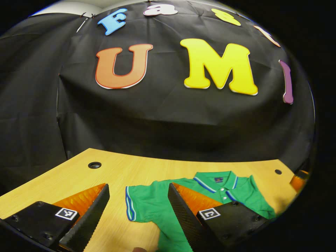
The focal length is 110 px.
Q1. Compute the norm of the vector from the green polo shirt at (156,203) to the wooden table at (117,175).
1: 0.103 m 2: 0.172 m
A1. 2

Q2. Please identify which of the spot at pixel (92,52) and the wooden table at (117,175) is nearest the camera.
1: the spot at pixel (92,52) 2: the wooden table at (117,175)
A2. 2

Q3. Estimate the distance from the camera to the spot at pixel (163,203).
1: 0.218 m 2: 0.113 m 3: 0.421 m
A3. 1

Q4. Does the green polo shirt at (156,203) or the spot at pixel (165,211) sit farther from the camera?
1: the spot at pixel (165,211) 2: the green polo shirt at (156,203)
A4. 2

Q5. Find the distance between the spot at pixel (63,117) and the camera.
1: 0.470 m 2: 0.230 m 3: 0.962 m
A5. 1

Q6. Compared to the spot at pixel (172,108), how much farther from the lens is the spot at pixel (82,130)?
1: 0.038 m 2: 0.068 m
A6. 2

Q7. distance from camera to the spot at pixel (207,79)?
1: 0.679 m 2: 0.392 m
A7. 2

